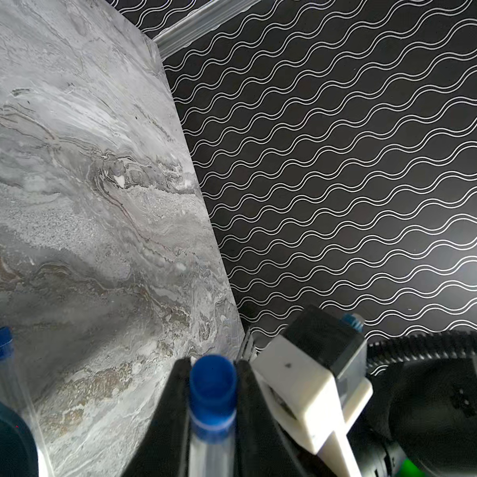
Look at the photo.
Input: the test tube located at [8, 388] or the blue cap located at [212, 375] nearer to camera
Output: The blue cap.
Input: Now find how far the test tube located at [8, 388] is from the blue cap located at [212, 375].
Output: Approximately 8.3 inches.
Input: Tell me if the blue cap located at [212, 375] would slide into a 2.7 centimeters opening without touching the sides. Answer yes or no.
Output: Yes.
